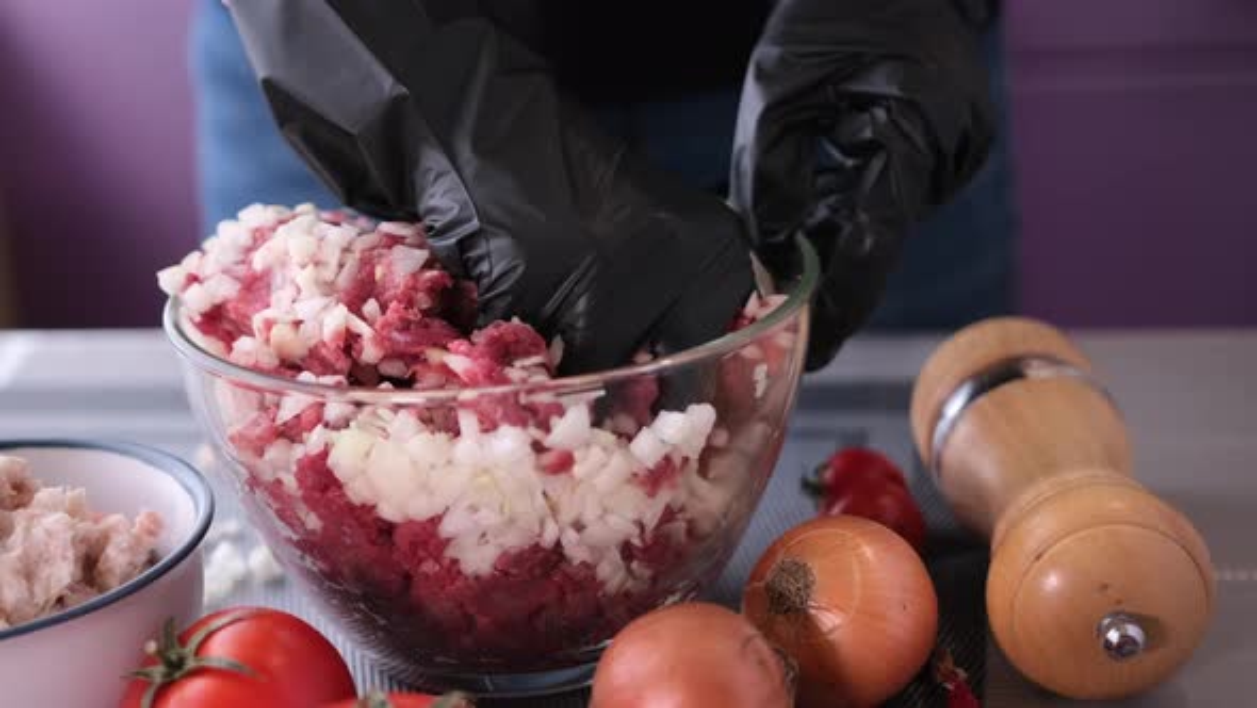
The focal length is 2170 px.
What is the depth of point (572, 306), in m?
0.771
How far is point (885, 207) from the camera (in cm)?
91.8
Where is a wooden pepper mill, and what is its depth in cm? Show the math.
Location: (1062, 515)
Opposite edges: (964, 331), (1151, 685)
Size in pixels = sqrt((1151 - 964)^2 + (685 - 331)^2) = 400 px
Physical size ≈ 14.3 cm
Distance = focal length * physical size / size in pixels = 2170 * 14.3 / 400 = 77.6 cm
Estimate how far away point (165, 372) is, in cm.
109.8
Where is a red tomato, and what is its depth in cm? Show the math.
Location: (880, 508)
Opposite edges: (831, 495), (923, 525)
Size in pixels = sqrt((923 - 831)^2 + (525 - 495)^2) = 97 px
Physical size ≈ 3.9 cm
Distance = focal length * physical size / size in pixels = 2170 * 3.9 / 97 = 87.2 cm
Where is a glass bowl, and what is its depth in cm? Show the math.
Location: (510, 495)
Opposite edges: (254, 521), (772, 463)
Size in pixels = sqrt((772 - 254)^2 + (521 - 463)^2) = 521 px
Physical size ≈ 17.9 cm
Distance = focal length * physical size / size in pixels = 2170 * 17.9 / 521 = 74.6 cm
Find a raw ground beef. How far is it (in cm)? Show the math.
Location: (450, 470)
Opposite edges: (169, 269), (680, 593)
Size in pixels = sqrt((680 - 169)^2 + (593 - 269)^2) = 605 px
Physical size ≈ 20.9 cm
Distance = focal length * physical size / size in pixels = 2170 * 20.9 / 605 = 75.0 cm
